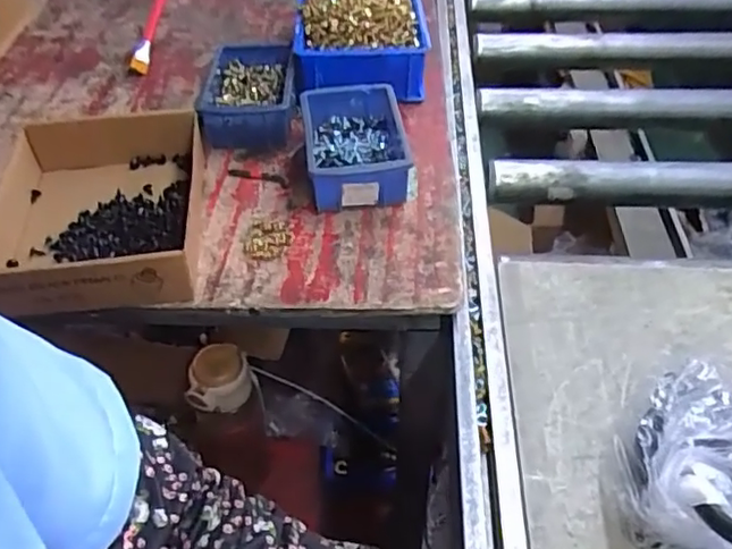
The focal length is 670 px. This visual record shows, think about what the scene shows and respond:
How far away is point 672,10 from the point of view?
106.8 cm

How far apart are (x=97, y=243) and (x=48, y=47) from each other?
0.451m

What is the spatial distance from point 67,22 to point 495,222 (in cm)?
82.5

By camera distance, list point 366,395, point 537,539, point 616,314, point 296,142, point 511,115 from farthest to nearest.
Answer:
point 366,395 > point 511,115 > point 296,142 > point 616,314 > point 537,539

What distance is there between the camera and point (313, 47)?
74.4 centimetres

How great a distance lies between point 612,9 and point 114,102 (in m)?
0.784

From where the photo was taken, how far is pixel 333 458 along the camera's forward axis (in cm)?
96.8

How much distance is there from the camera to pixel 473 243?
0.653 metres

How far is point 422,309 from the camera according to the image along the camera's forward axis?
552 millimetres

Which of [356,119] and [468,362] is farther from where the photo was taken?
[356,119]

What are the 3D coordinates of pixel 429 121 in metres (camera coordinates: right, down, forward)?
(0.069, -0.167, 0.734)

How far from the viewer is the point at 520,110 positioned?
0.852 meters

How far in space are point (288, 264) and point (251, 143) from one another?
0.191m

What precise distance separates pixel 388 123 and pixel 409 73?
7.2 centimetres

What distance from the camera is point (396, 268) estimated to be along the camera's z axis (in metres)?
0.582

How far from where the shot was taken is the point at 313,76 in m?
0.721

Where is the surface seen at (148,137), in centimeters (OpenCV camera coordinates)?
(-22.2, -14.0, 66.7)

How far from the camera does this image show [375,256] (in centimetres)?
59.6

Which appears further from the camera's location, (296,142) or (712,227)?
(712,227)

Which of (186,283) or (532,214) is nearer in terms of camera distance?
(186,283)

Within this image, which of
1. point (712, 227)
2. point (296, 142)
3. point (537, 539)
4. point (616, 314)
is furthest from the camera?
point (712, 227)

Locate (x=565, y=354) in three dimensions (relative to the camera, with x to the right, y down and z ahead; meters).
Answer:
(0.159, 0.064, 0.544)

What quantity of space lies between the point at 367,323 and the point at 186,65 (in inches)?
17.65
